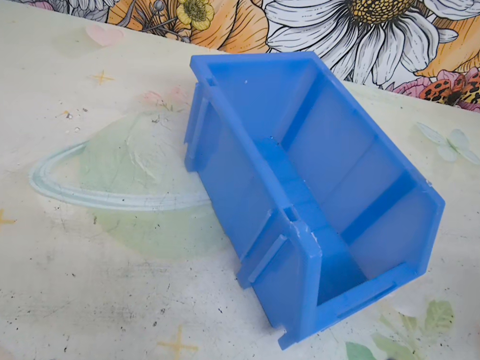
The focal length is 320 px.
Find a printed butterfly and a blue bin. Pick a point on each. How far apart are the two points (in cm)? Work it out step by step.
Printed butterfly: pixel (471, 87), depth ≈ 61.6 cm
Blue bin: pixel (327, 210), depth ≈ 38.2 cm
Offset in the image plane ≈ 40.9 cm
Depth offset = 61.6 - 38.2 = 23.4 cm
Straight-line distance = √(offset in the image plane² + depth offset²) = √(40.9² + 23.4²) = 47.1 cm
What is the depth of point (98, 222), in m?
0.313
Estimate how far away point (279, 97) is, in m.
0.376
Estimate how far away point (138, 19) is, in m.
0.514
